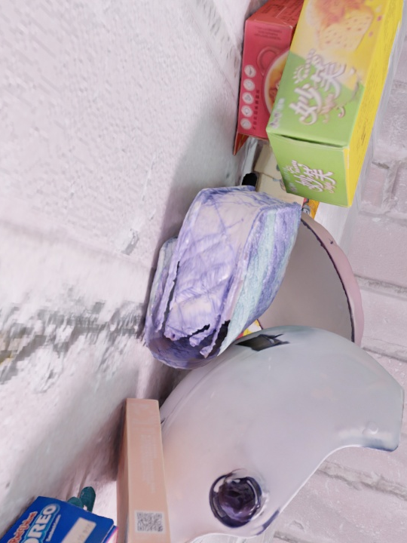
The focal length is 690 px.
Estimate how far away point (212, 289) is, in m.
0.546
